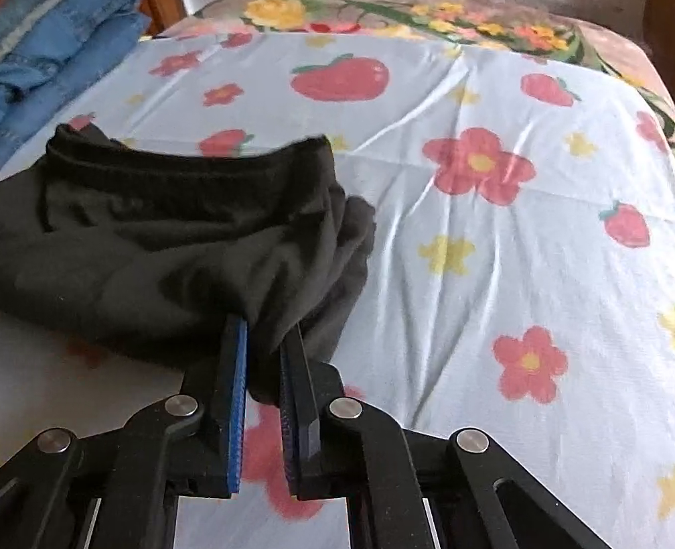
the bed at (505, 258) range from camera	0.190 m
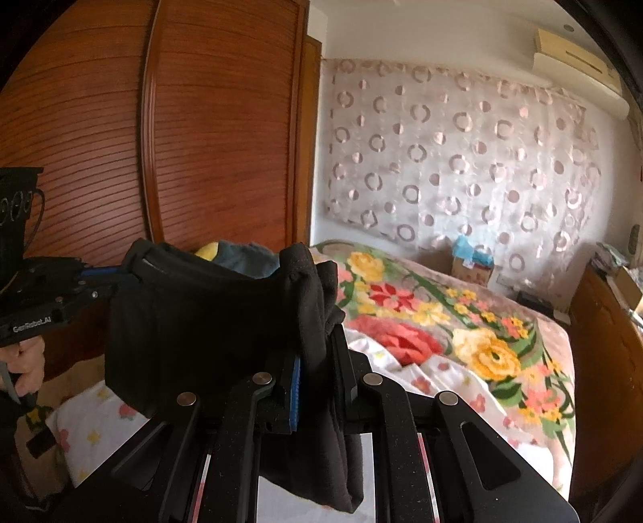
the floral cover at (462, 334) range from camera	0.815 m
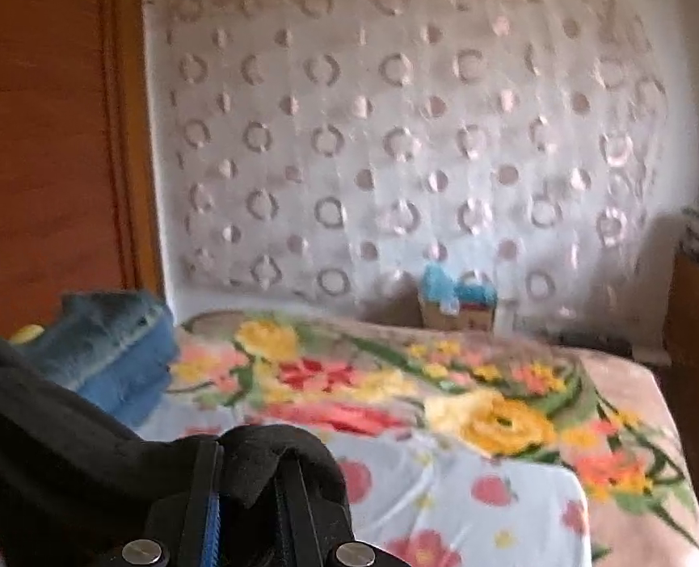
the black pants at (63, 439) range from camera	0.126 m
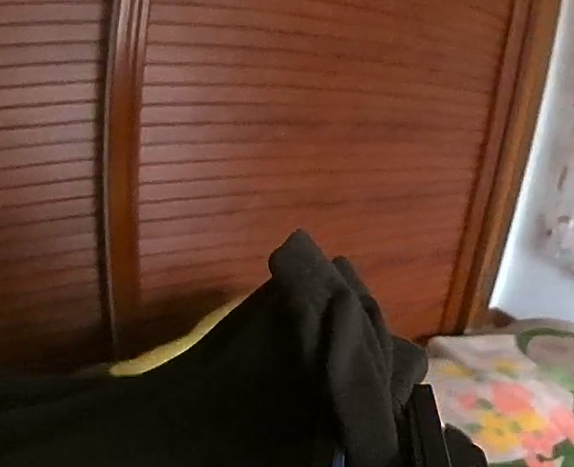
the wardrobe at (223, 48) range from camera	0.624 m
